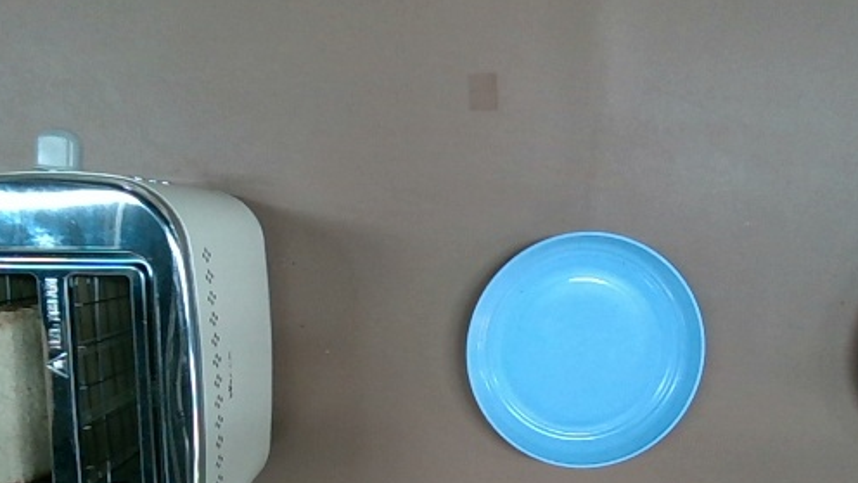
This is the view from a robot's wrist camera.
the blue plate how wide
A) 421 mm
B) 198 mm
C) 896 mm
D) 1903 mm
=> B
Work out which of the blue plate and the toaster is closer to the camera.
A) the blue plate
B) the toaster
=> B
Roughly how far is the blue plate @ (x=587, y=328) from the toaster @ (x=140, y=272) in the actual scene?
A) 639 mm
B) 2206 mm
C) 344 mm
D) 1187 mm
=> C
